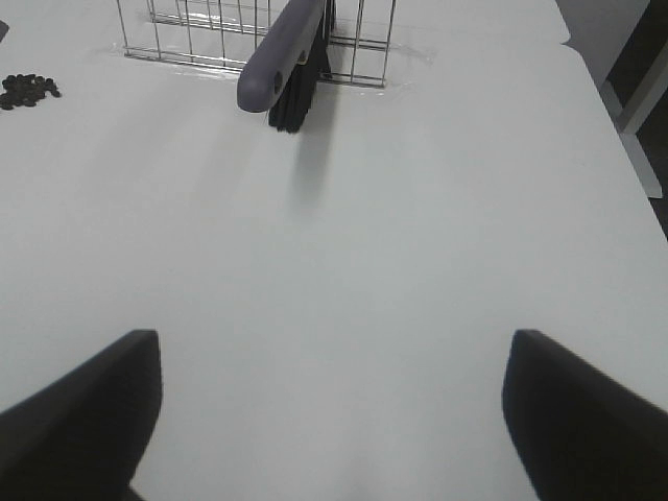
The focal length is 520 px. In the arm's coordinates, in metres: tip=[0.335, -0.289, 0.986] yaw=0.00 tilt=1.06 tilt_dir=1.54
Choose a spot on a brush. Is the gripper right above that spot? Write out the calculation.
Brush: at (287, 63)
Where the gripper would land: below the picture
Error right in the picture ≈ -0.024 m
Error up in the picture ≈ 0.296 m
Picture right, in the arm's axes = (cos(yaw), sin(yaw)) = (cos(0.00), sin(0.00)) = (1.000, 0.000)
Picture up, in the arm's axes = (-sin(yaw), cos(yaw)) = (0.000, 1.000)
Move = error right * picture right + error up * picture up = -0.024 * (1.000, 0.000) + 0.296 * (0.000, 1.000) = (-0.024, 0.296) m
New position = tip + move = (0.335, -0.289) + (-0.024, 0.296) = (0.311, 0.007) m
Length of the move = sqrt((-0.024)^2 + 0.296^2) = 0.297 m
Lined up (within 0.02 m)? 0.297 >= 0.02, so no
